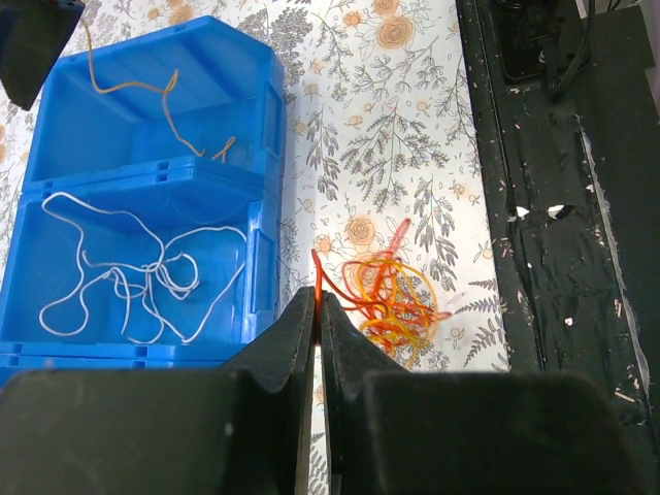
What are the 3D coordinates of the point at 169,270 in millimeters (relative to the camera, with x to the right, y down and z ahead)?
(-167, 21, 443)

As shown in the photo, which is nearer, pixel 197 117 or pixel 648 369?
pixel 648 369

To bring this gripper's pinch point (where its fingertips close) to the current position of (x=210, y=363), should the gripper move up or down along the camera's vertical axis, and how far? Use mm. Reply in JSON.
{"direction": "down", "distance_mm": 68}

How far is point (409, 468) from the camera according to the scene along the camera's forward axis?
29 mm

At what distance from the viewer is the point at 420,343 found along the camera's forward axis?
1.134 feet

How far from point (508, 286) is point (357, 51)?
29.1 centimetres

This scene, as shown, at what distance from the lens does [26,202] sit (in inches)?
15.20

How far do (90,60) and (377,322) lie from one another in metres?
0.389

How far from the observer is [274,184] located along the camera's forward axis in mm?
392

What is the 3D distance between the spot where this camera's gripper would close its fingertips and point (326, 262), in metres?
0.243

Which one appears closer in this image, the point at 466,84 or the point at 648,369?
the point at 648,369

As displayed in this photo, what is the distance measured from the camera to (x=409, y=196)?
0.380 metres

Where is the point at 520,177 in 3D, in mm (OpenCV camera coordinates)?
(175, -65, 355)

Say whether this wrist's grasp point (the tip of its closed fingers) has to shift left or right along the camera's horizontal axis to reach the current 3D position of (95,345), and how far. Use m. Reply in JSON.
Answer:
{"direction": "left", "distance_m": 0.179}

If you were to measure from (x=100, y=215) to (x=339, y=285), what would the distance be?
0.833ft

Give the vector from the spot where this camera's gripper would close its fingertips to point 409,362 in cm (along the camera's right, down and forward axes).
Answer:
(7.7, 7.7, 19.6)

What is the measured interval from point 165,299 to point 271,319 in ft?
0.468

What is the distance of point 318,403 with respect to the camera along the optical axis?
0.294 ft

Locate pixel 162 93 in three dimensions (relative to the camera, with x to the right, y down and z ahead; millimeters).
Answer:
(-178, -177, 449)

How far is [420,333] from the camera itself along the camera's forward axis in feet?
1.141

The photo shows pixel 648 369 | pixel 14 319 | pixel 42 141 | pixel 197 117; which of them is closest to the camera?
pixel 648 369

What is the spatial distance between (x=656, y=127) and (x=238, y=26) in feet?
1.493

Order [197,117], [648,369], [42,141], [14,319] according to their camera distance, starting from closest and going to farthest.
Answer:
[648,369]
[14,319]
[42,141]
[197,117]

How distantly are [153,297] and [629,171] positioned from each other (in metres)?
0.465

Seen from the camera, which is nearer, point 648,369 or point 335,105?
point 648,369

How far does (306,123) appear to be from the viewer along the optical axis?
1.433ft

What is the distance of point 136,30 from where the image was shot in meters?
0.568
